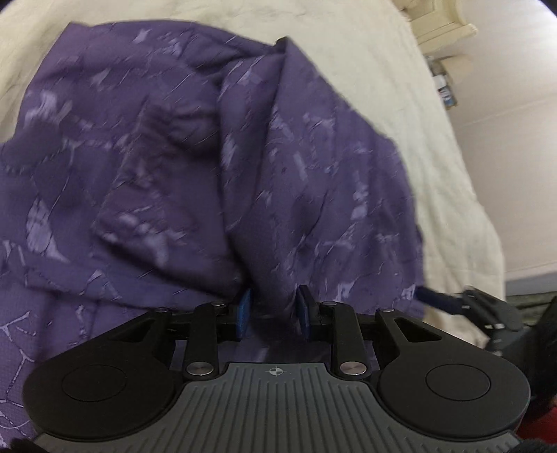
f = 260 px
What depth would a depth sensor at the camera report for the spot at pixel 252,409?
a: 1.4 centimetres
b: 0.8 centimetres
c: 4.7 centimetres
d: 2.6 centimetres
Answer: c
What depth would a depth sensor at the camera report for the spot at pixel 443,72?
a: 173.3 centimetres
b: 262.6 centimetres
c: 397.8 centimetres
d: 114.4 centimetres
Answer: d
What depth would a depth sensor at the camera report for the spot at pixel 465,281?
a: 10.8 centimetres
b: 42.7 centimetres
c: 5.5 centimetres
d: 21.5 centimetres
Answer: b
What depth would a depth sensor at the camera report for the spot at pixel 190,173?
a: 8.0 centimetres
b: 15.0 centimetres
Answer: b
